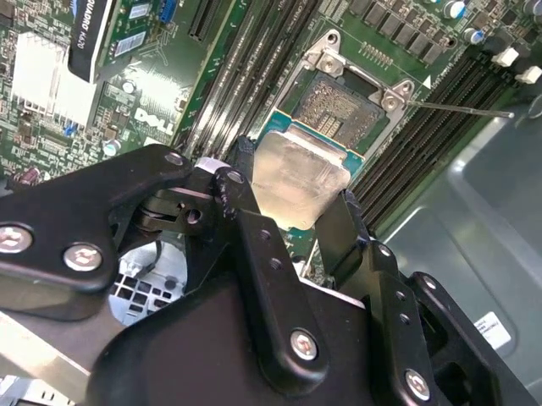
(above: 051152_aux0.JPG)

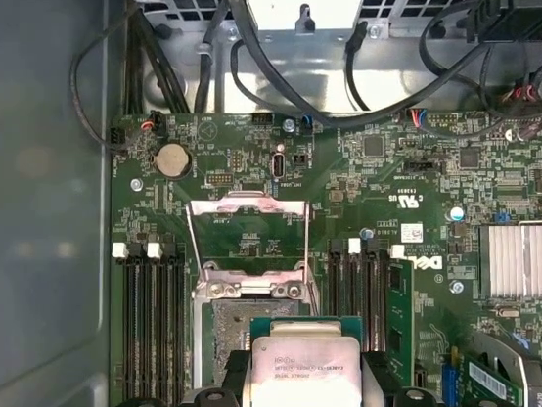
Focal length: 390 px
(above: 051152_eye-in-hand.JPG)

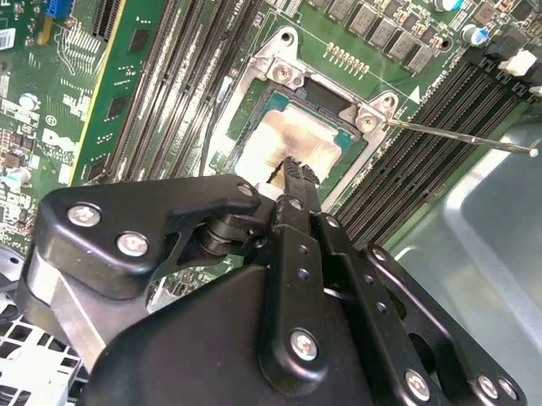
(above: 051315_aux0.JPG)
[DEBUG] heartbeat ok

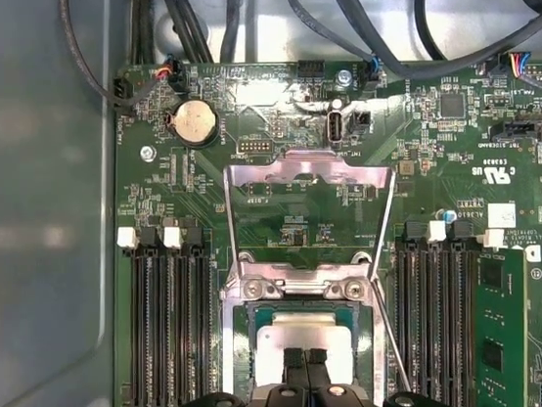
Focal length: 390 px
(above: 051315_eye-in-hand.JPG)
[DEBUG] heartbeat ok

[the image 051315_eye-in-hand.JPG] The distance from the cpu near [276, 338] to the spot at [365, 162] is 3.5 inches.
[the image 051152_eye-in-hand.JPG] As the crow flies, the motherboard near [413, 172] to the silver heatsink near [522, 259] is 3.2 inches.
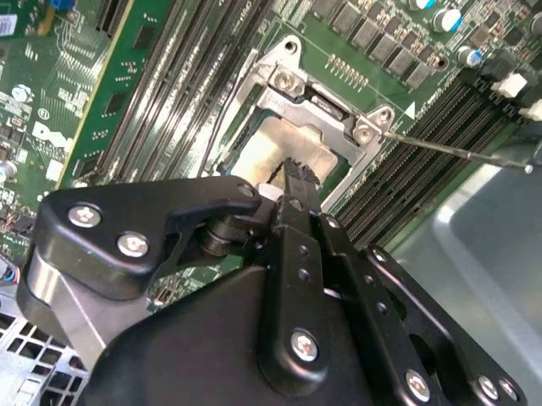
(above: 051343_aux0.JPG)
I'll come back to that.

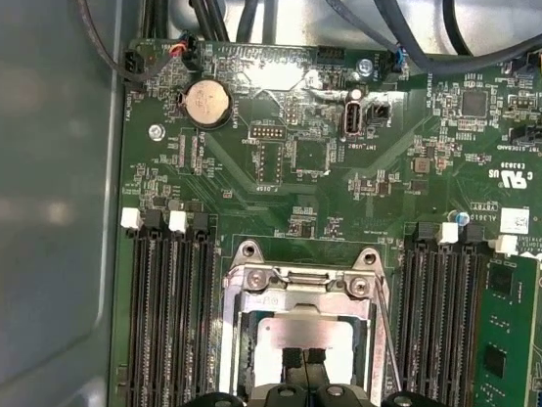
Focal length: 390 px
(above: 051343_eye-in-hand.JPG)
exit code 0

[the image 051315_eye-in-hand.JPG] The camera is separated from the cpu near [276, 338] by 6.7 inches.
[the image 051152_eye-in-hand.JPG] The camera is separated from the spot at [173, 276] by 9.3 inches.
